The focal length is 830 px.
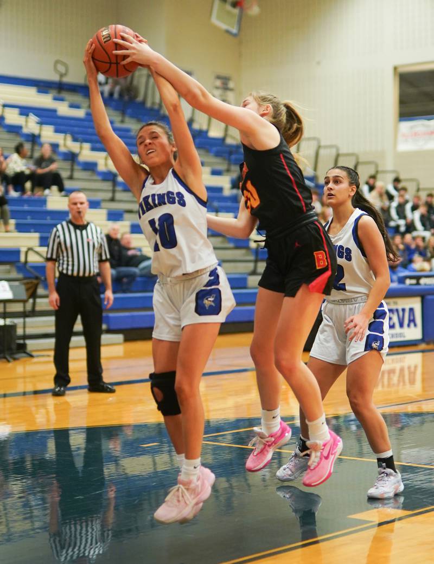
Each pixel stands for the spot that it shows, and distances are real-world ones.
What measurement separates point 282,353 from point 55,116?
15.9m

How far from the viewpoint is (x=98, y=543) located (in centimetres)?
351

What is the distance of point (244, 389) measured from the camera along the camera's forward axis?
801cm

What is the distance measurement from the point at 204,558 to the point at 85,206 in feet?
17.2

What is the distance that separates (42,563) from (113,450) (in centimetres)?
217

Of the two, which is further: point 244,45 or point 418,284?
point 244,45

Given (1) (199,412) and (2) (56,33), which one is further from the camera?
(2) (56,33)

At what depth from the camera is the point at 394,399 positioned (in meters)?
7.35

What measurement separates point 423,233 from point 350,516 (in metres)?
15.4

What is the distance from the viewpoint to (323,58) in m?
22.1

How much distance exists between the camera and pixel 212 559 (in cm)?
329

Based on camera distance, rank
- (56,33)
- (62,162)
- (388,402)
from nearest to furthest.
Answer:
(388,402), (62,162), (56,33)

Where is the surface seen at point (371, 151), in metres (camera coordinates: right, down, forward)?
(3.96, -3.34, 21.42)

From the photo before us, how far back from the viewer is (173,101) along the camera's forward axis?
3.54 metres

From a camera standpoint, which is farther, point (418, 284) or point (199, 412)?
point (418, 284)

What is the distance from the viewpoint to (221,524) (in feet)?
12.4

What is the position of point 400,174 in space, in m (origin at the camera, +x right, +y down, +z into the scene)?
(4.69, -2.75, 21.39)

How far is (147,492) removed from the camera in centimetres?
433

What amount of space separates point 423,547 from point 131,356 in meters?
7.79

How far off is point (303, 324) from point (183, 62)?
1911 cm

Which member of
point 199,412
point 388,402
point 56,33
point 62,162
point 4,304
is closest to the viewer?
point 199,412

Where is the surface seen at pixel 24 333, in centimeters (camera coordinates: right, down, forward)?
(-256, 69, 1110)

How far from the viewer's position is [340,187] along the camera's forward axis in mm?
4402
